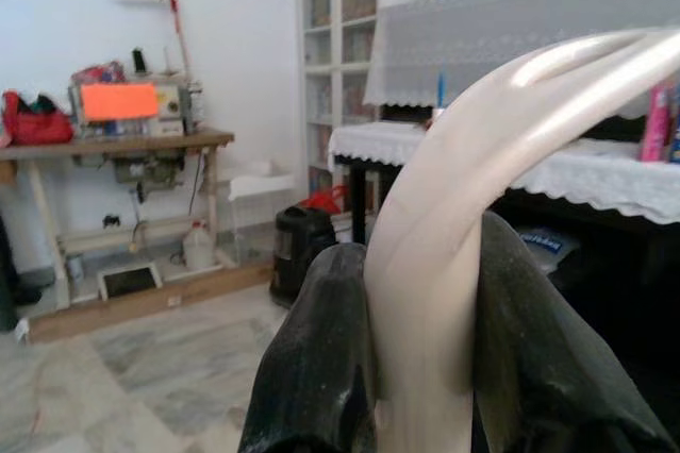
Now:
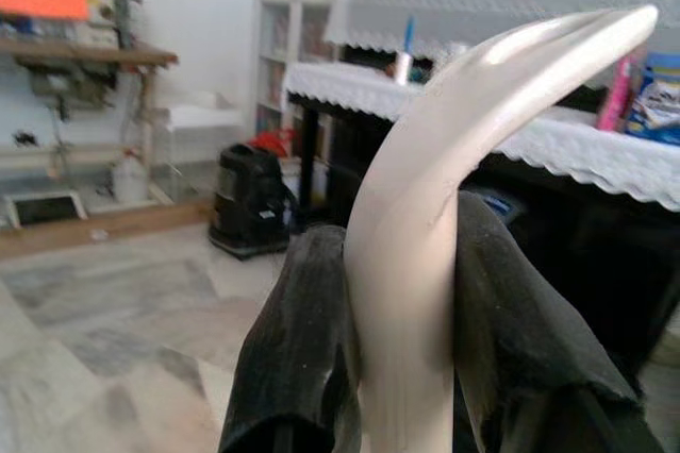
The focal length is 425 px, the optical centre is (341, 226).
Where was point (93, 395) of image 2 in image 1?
out of view
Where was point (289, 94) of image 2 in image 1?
[335, 156]
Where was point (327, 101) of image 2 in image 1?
[369, 159]
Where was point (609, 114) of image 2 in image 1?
[651, 145]
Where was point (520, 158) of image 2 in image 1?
[562, 197]
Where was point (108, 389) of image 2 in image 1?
[185, 449]
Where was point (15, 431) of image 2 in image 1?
out of view
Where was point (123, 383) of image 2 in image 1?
[199, 442]
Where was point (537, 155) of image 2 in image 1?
[580, 192]
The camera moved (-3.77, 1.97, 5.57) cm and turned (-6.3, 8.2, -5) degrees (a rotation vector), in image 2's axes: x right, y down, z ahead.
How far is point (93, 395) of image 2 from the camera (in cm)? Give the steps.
Match in image 1: out of view, so can't triangulate
Estimated depth ≈ 95.2 cm
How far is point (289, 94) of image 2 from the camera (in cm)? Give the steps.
Match in image 1: (335, 156)
Lens distortion: small
Corrected for the turn = (335, 156) rotated by (6.3, -8.2, 5) degrees = (281, 103)
Shift in y = 103 − 94 = 9 px, too small to triangulate
Estimated depth ≈ 157.4 cm
